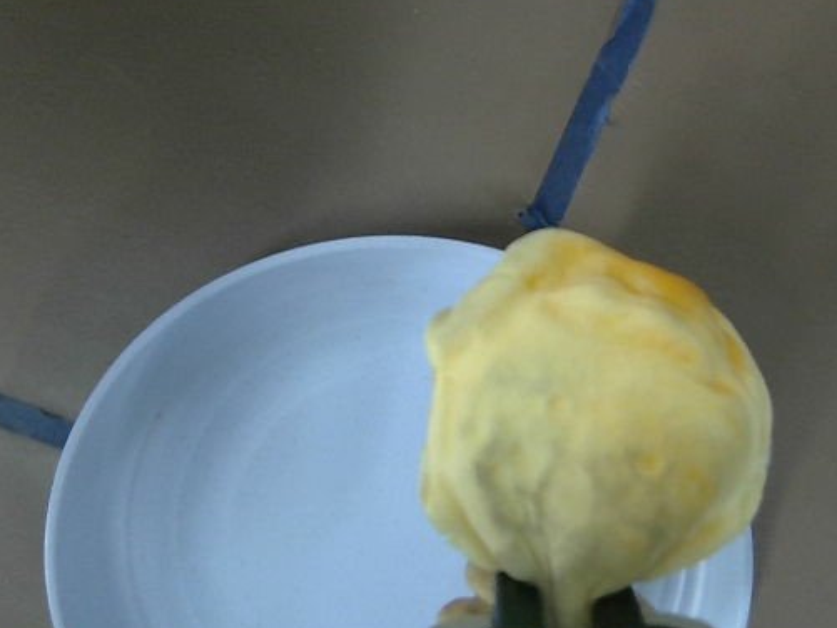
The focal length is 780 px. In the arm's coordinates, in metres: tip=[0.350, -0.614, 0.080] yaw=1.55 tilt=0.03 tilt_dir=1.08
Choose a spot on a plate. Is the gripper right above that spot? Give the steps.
Plate: pixel (239, 535)
Spot straight below the gripper: (555, 581)
Error right in the image ≈ -0.094 m
Error up in the image ≈ -0.025 m (as if seen from straight overhead; perspective puts the point's pixel above the landing spot)
Image right, in the arm's axes = (cos(yaw), sin(yaw)) = (cos(1.55), sin(1.55)) = (0.021, 1.000)
Image up, in the arm's axes = (-sin(yaw), cos(yaw)) = (-1.000, 0.021)
Move = error right * image right + error up * image up = -0.094 * (0.021, 1.000) + (-0.025) * (-1.000, 0.021) = (0.023, -0.095) m
Target = tip + move = (0.350, -0.614) + (0.023, -0.095) = (0.373, -0.709) m
Length of the move = sqrt(0.023^2 + (-0.095)^2) = 0.098 m
Lined up (within 0.02 m)? 0.098 >= 0.02, so no
